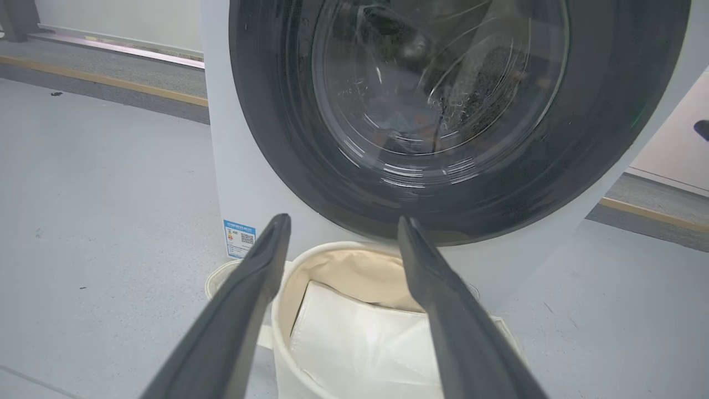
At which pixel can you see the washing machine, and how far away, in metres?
(232, 165), 0.467 metres

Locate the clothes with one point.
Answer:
(401, 119)

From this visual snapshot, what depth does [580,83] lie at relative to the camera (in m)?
0.30

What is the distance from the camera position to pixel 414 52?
361 millimetres

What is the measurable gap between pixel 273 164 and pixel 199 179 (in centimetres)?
63.7

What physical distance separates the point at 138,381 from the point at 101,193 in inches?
23.83

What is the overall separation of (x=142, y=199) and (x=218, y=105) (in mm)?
596

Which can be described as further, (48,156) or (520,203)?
(48,156)

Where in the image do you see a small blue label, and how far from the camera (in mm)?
(239, 239), 585 mm

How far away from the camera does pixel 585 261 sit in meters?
0.86

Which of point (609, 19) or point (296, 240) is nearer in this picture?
point (609, 19)

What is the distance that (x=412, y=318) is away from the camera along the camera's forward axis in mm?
513

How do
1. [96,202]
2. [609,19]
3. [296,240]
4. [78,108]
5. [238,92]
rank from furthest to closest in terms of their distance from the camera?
[78,108]
[96,202]
[296,240]
[238,92]
[609,19]

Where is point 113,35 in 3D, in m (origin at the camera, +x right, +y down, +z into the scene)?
(-1.167, -0.770, 1.270)

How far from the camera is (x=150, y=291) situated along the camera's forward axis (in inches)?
22.56

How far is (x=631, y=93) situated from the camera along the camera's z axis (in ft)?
0.91

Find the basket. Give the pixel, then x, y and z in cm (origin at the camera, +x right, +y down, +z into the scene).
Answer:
[293, 382], at (-6.4, 20.9, 29.6)

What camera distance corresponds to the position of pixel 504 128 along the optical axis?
378 millimetres

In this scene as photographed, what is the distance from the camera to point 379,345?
0.49 metres

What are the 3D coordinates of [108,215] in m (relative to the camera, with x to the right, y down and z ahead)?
(-0.663, 0.062, 0.721)

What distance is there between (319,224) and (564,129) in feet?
1.29
